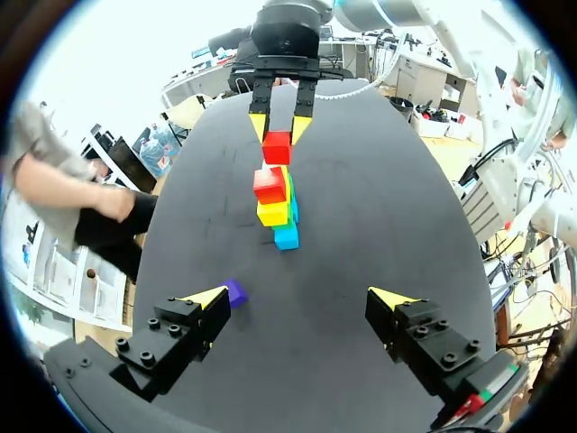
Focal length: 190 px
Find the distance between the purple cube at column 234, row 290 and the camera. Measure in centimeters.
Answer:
About 23.4 cm.
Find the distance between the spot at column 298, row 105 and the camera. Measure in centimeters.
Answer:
About 19.1 cm.
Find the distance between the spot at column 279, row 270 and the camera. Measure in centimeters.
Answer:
About 27.0 cm.
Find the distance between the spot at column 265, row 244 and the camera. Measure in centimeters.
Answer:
About 29.3 cm.
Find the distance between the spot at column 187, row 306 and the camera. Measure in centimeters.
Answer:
About 6.7 cm.
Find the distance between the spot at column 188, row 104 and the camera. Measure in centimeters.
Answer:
About 116.3 cm.
